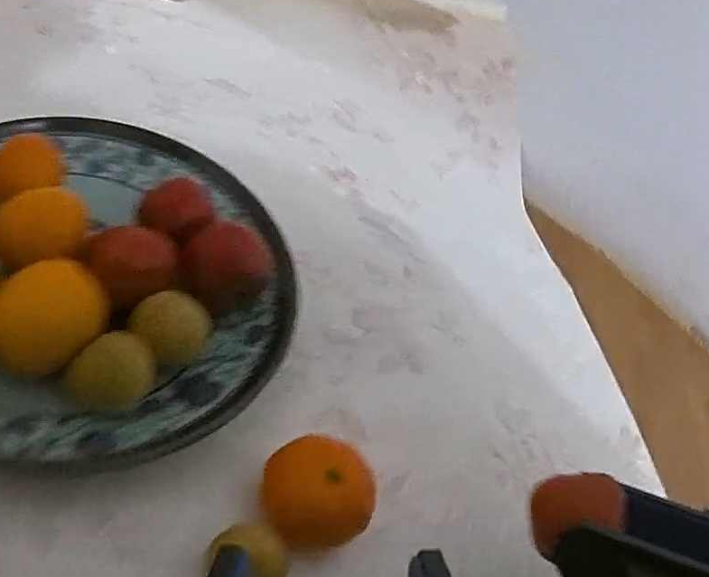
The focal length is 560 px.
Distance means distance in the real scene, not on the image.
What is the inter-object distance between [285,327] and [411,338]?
77 mm

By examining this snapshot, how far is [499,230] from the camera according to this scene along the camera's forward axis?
14.79 inches

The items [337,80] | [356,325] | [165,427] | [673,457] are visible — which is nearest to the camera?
[165,427]

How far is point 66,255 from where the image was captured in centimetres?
16.8

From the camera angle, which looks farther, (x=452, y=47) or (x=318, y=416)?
(x=452, y=47)

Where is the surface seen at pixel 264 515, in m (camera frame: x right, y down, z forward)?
(-0.029, 0.070, 0.162)

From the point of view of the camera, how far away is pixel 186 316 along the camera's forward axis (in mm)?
169

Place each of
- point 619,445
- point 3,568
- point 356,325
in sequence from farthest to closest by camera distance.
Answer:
point 619,445 → point 356,325 → point 3,568

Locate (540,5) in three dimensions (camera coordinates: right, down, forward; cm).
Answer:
(13.3, -21.4, 35.2)

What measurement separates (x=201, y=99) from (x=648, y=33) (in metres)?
0.313

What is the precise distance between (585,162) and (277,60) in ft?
0.823

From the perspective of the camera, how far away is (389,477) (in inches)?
7.67

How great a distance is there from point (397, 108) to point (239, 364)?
299 millimetres

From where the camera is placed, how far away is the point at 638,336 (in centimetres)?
38.5

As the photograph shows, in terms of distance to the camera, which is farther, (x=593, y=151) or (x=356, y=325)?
(x=593, y=151)

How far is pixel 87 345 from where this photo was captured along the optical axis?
5.98 inches

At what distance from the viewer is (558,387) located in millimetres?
284

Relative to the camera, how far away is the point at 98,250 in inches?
6.66

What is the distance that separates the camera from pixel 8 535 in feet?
0.396

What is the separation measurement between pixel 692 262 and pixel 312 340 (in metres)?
0.377

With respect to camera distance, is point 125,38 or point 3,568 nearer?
point 3,568

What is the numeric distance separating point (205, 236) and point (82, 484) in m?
0.093

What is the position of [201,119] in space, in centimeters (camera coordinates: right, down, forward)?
(-8.6, -10.2, 30.7)
